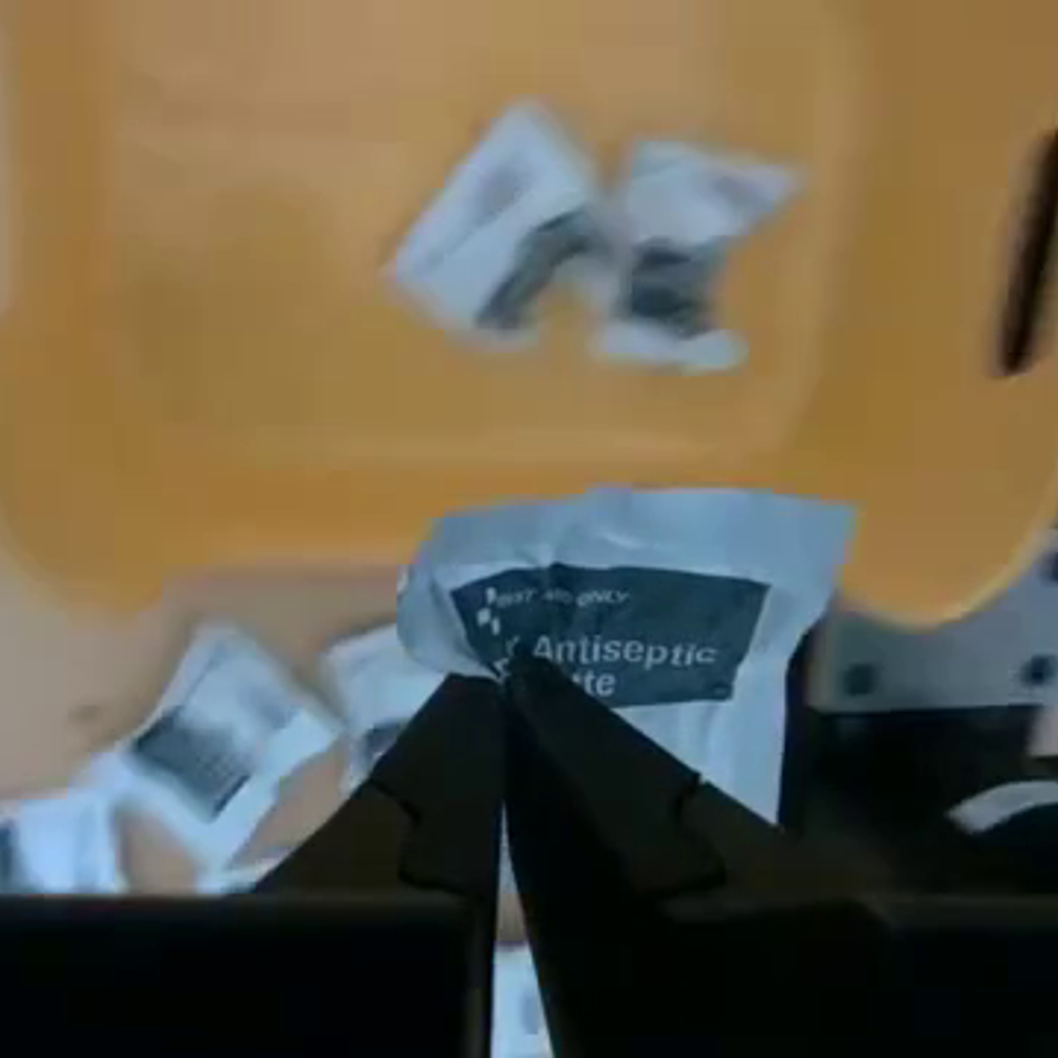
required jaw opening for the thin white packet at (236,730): 5.5 centimeters
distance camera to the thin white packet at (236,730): 25.7 centimeters
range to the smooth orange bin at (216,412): 23.1 centimeters
